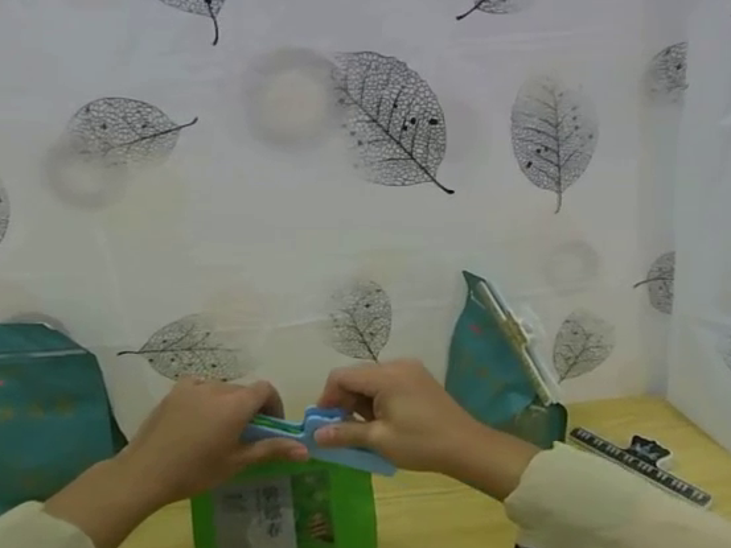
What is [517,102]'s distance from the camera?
2.039 ft

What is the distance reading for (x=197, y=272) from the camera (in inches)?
24.43

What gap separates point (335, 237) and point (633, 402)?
44.4cm

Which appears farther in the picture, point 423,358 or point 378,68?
point 423,358

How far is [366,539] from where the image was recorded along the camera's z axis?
0.517 metres

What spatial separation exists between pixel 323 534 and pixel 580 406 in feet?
1.362

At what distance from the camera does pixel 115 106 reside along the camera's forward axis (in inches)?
20.98

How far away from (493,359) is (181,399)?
1.105 ft

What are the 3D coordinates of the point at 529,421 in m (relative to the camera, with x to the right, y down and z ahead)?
(0.156, 0.157, 0.627)

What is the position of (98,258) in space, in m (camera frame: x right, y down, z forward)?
(-0.264, -0.017, 0.593)

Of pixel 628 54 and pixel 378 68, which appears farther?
pixel 628 54

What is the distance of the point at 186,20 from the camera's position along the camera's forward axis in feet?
1.688

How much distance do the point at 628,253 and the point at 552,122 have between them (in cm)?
20.3

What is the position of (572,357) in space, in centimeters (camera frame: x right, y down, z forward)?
(24.1, 10.8, 76.8)

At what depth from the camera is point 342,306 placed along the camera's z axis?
671 millimetres

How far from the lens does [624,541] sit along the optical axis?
1.143 ft

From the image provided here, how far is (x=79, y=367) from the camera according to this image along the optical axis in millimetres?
596

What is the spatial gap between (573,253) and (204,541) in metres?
0.493

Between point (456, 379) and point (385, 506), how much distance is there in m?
0.165

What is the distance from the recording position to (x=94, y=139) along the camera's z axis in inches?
21.36
